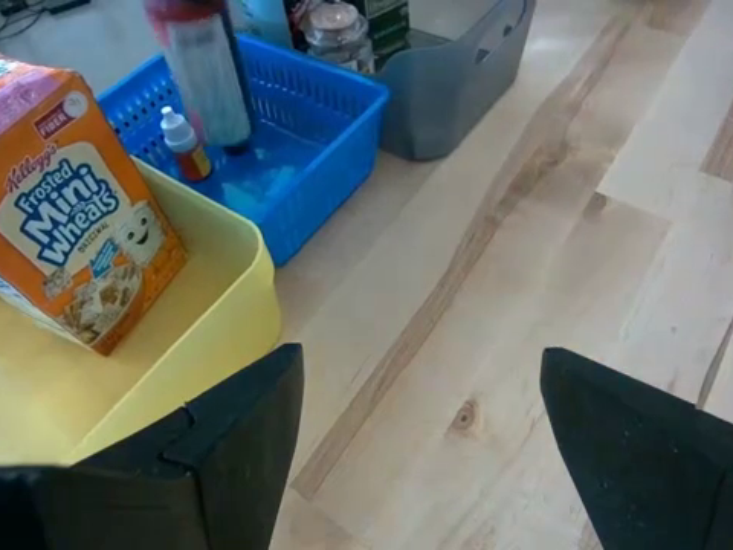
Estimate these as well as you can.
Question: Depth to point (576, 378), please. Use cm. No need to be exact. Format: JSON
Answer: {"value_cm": 9}

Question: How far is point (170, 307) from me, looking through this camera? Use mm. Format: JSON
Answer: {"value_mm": 272}

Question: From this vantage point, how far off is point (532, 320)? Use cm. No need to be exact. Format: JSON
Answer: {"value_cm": 24}

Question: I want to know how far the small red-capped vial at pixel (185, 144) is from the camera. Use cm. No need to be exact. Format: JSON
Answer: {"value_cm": 30}

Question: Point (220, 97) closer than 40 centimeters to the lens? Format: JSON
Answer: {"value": true}

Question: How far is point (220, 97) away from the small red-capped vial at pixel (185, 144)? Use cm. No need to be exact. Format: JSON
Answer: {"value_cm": 6}

